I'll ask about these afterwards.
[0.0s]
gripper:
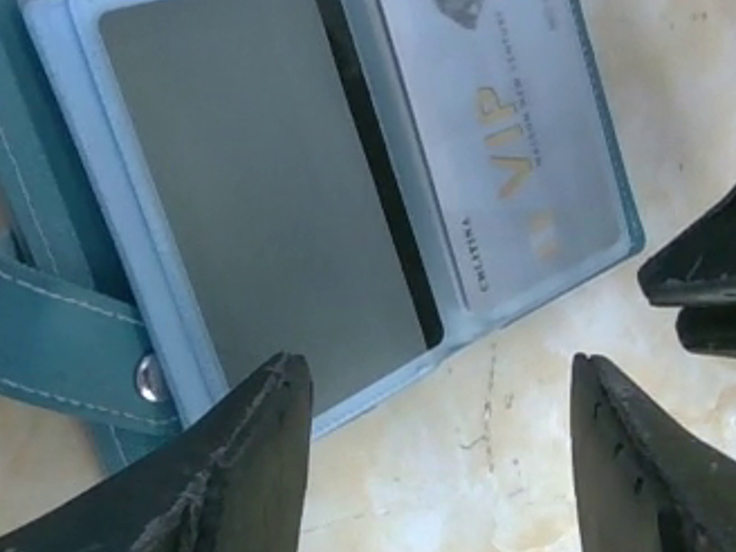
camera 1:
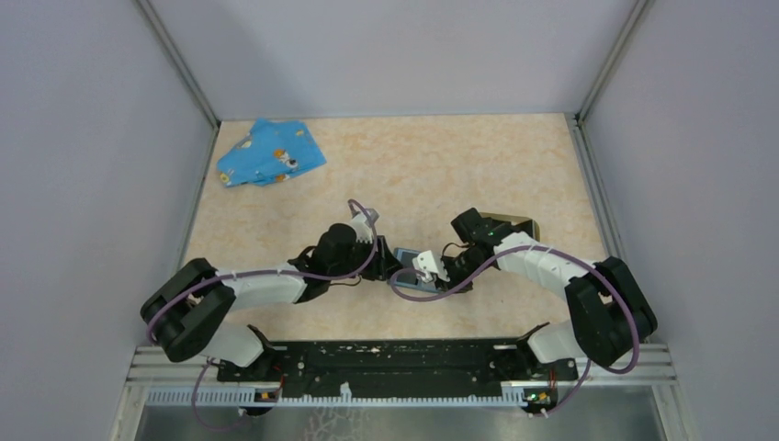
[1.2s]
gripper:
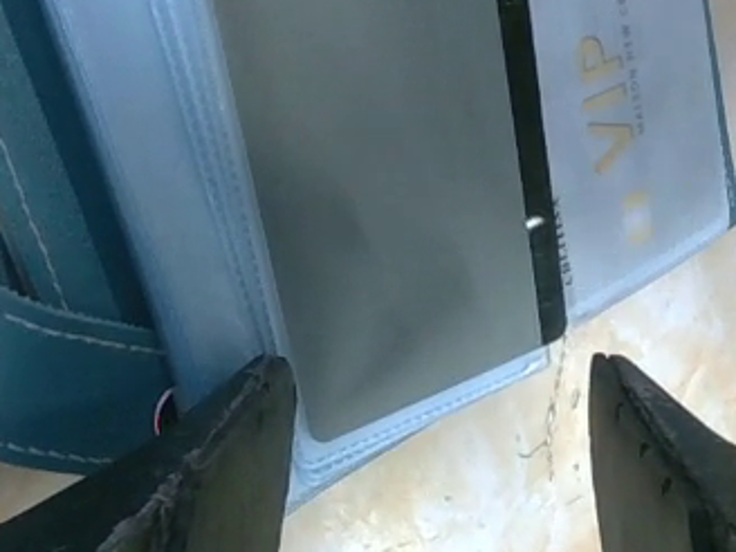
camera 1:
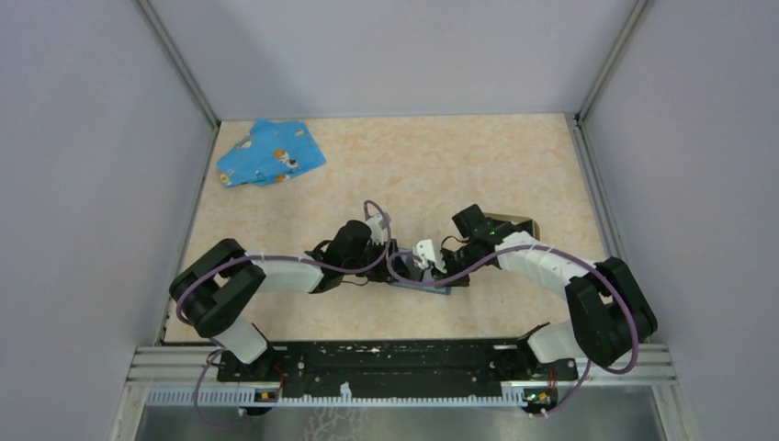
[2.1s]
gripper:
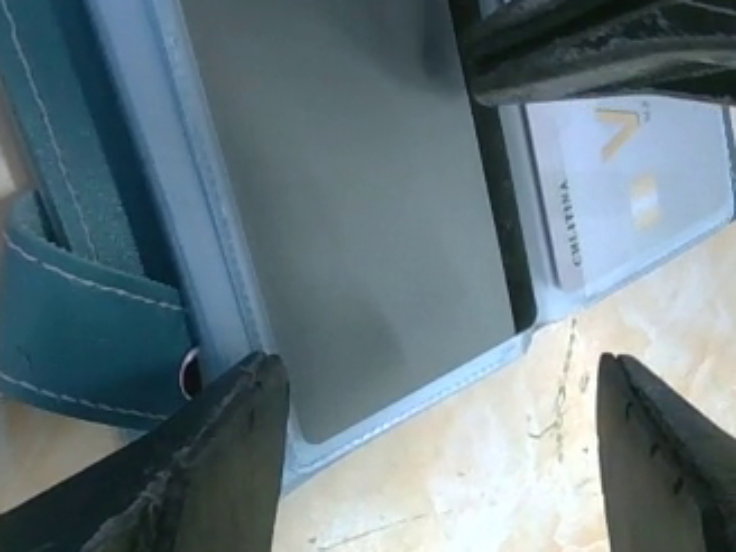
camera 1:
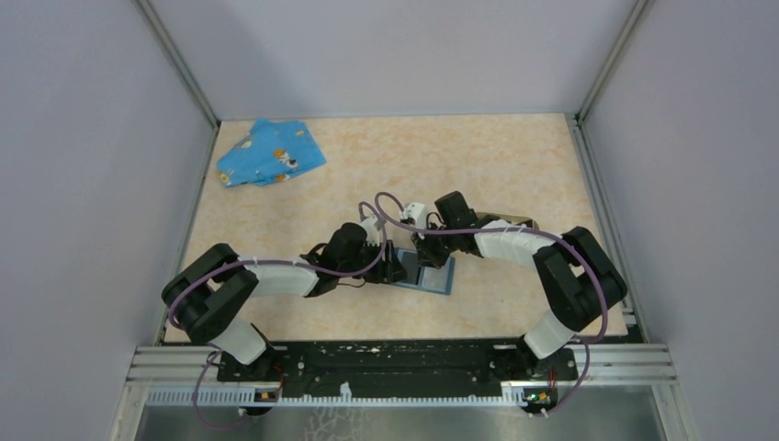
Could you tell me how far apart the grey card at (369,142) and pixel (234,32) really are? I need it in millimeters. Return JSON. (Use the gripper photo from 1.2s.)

{"answer_mm": 28}

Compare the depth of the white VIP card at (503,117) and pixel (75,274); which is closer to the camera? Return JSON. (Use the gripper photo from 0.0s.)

{"answer": "pixel (75,274)"}

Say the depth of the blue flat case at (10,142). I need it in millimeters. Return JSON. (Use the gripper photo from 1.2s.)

{"answer_mm": 124}

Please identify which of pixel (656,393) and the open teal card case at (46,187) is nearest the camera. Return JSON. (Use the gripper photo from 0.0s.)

{"answer": "open teal card case at (46,187)"}

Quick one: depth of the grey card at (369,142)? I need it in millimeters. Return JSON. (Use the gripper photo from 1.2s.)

{"answer_mm": 150}

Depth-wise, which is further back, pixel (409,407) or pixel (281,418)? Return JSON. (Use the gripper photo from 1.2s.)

{"answer": "pixel (409,407)"}

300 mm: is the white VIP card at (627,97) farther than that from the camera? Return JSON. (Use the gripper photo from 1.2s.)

{"answer": false}

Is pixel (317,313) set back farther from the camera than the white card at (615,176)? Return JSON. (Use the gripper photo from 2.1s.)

{"answer": false}

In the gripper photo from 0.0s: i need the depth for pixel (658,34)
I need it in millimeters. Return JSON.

{"answer_mm": 285}

